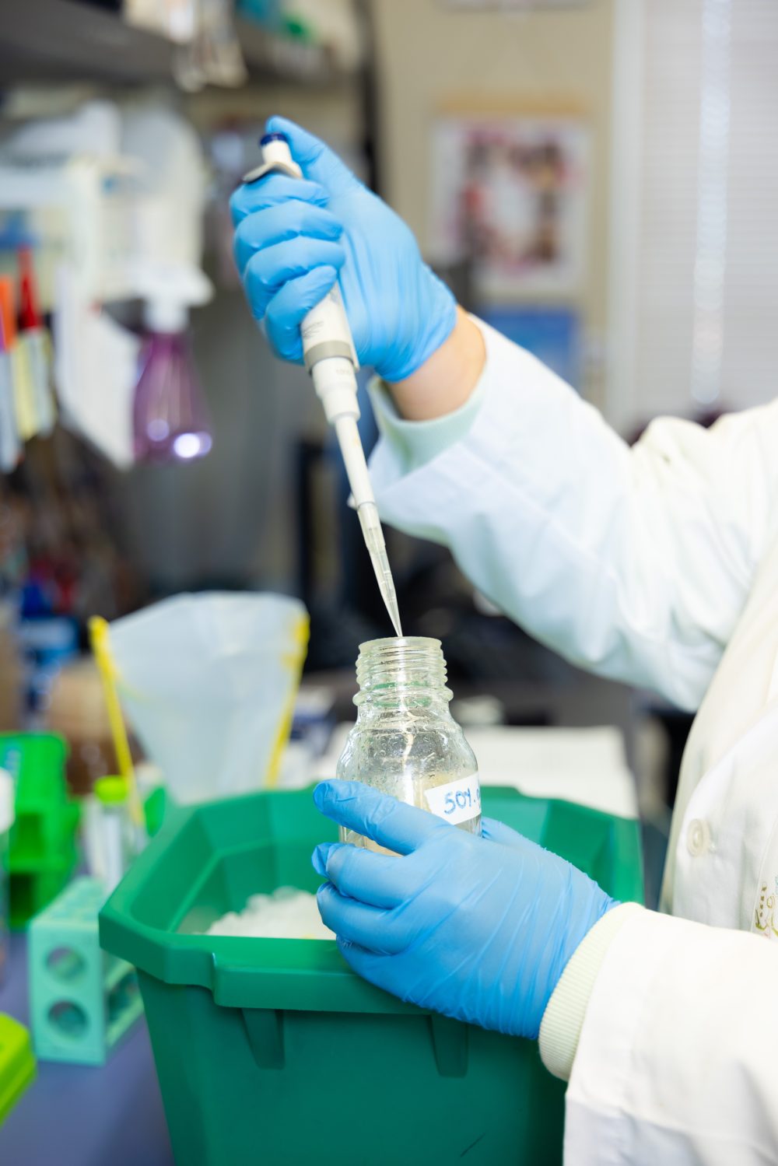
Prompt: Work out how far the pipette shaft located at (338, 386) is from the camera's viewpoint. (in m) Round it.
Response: 0.96 m.

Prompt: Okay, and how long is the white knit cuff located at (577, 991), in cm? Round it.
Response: 8 cm.

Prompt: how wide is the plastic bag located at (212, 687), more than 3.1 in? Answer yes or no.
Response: Yes.

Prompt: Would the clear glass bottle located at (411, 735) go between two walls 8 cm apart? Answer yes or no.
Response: Yes.

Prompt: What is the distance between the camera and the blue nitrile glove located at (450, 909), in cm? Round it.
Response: 79 cm.

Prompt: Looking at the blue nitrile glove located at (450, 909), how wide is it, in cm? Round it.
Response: 9 cm.

